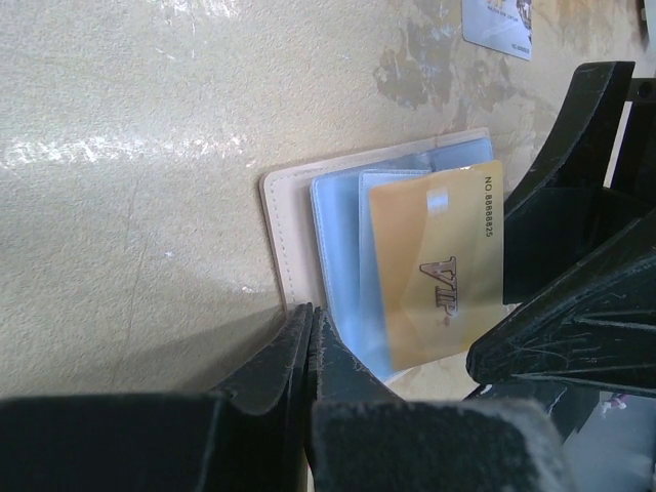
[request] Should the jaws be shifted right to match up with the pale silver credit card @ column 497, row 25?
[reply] Yes
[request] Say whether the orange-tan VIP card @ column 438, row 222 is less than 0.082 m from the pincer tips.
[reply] Yes
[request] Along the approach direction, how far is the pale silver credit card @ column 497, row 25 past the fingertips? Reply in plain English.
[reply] Depth-wise, along the approach, the pale silver credit card @ column 497, row 25 lies in front of the fingers by 0.175 m.
